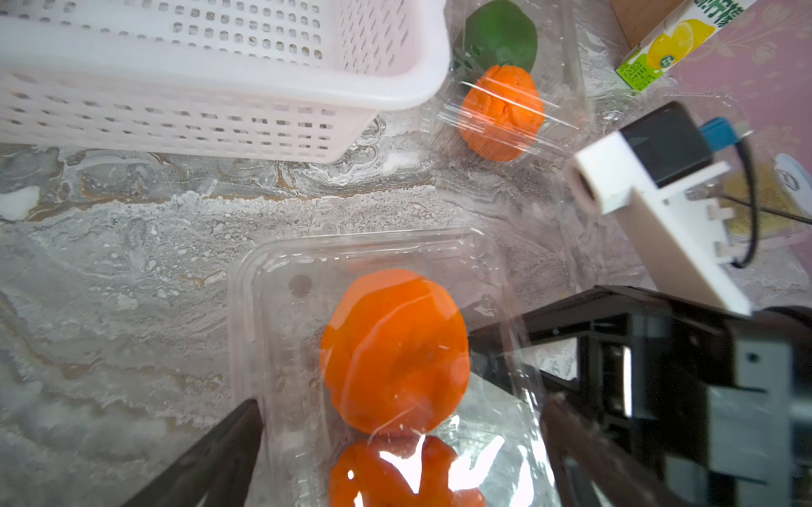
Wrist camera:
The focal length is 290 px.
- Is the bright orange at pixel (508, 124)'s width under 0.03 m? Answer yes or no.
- no
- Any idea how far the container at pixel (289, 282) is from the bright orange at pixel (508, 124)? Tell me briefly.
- About 0.19 m, straight-line.
